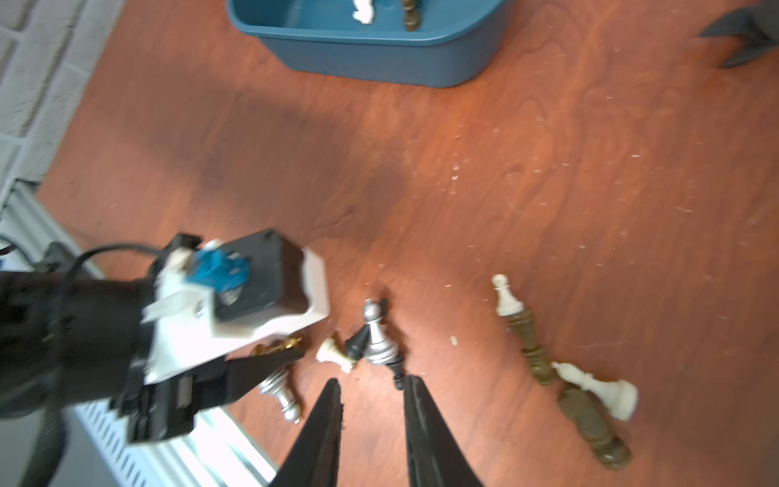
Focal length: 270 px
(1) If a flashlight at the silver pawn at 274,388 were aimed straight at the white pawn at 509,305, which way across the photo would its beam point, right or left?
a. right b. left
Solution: a. right
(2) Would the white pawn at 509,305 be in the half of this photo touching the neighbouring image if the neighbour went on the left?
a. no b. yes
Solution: a. no
